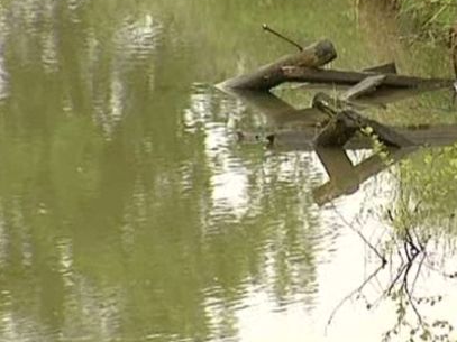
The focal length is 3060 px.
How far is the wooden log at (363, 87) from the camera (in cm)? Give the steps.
Edge pixels: (340, 99), (386, 76)
True span ≈ 32.4 cm
Span in pixels = √((386 - 340)² + (99 - 76)²) = 51 px
Distance = focal length · true span / span in pixels = 3060 · 32.4 / 51 = 1944.0 cm
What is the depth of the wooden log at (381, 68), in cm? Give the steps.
Edge pixels: (362, 69), (397, 69)
True span ≈ 22.7 cm
Span in pixels = 397 - 362 = 35 px
Distance = focal length · true span / span in pixels = 3060 · 22.7 / 35 = 1984.6 cm
